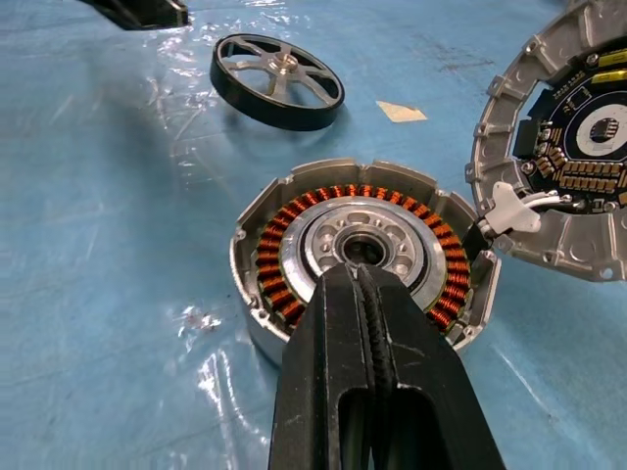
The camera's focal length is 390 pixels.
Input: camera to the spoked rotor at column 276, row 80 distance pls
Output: 22 cm
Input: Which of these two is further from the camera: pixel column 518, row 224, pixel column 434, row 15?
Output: pixel column 434, row 15
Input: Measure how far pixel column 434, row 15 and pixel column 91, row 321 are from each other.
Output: 40 cm
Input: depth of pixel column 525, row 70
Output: 14 cm
